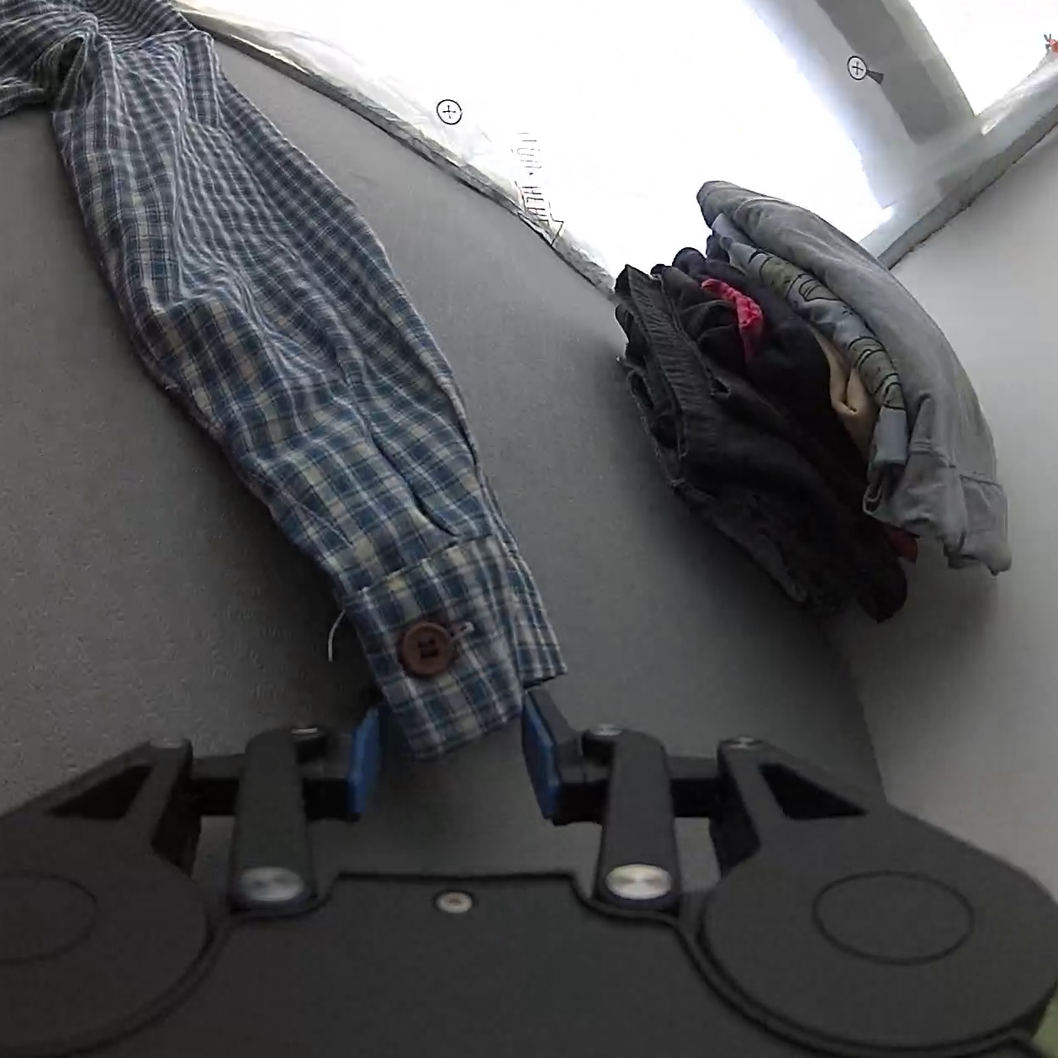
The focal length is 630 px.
Grasp planning: width of the brown button at pixel 425,646 in mm? Leave out the unit. -> 12
